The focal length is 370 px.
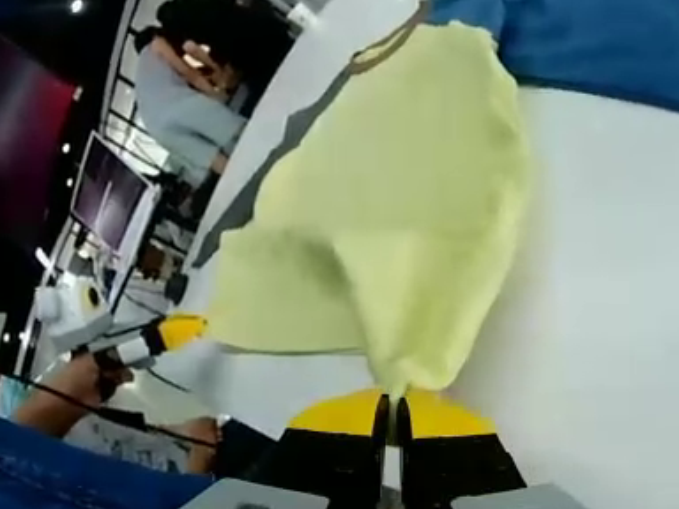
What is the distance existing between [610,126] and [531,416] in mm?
135

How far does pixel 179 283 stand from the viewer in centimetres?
68.8

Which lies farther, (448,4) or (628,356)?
(448,4)

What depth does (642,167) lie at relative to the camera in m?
0.116

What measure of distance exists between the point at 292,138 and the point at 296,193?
17.0 centimetres

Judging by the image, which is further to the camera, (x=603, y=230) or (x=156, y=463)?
(x=156, y=463)

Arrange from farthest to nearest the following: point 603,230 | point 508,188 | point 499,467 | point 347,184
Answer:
point 347,184
point 508,188
point 603,230
point 499,467

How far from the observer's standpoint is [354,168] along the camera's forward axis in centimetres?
30.6

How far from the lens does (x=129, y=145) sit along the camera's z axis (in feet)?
17.075

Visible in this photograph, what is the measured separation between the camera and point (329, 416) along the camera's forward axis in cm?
9.5

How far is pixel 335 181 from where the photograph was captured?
12.74 inches

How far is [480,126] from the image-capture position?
0.198 m

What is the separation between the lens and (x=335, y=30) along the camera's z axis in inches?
28.06

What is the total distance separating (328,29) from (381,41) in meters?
0.485

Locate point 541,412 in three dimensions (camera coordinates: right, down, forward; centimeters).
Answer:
(7.4, 6.1, 11.7)

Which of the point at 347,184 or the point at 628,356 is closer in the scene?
the point at 628,356

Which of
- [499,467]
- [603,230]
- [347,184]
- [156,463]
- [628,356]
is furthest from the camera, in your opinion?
[156,463]

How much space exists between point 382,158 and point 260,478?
9.65 inches

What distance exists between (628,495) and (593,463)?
1.9cm

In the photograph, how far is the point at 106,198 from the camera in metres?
0.923

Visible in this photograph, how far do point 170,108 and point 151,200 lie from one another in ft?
3.597

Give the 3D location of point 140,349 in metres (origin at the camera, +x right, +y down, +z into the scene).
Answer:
(-0.202, 0.098, 0.334)

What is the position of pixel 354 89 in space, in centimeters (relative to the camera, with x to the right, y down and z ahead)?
(1.5, -19.1, 40.5)
